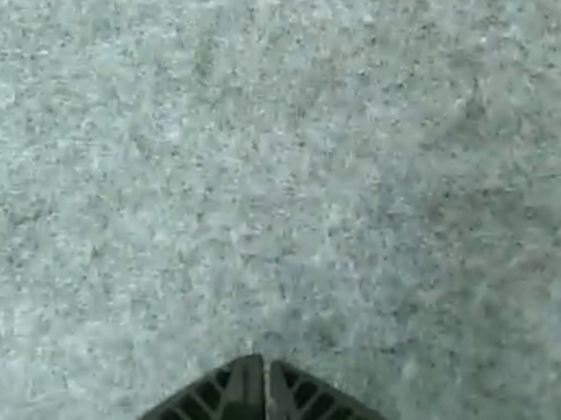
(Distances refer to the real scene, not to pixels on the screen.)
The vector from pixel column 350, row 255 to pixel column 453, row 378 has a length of 3 cm.
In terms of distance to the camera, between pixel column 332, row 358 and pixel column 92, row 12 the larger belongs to pixel column 92, row 12.
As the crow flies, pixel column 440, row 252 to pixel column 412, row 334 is 2 cm.
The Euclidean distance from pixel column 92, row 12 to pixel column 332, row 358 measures 10 cm.
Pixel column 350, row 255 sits 16 cm from the camera.
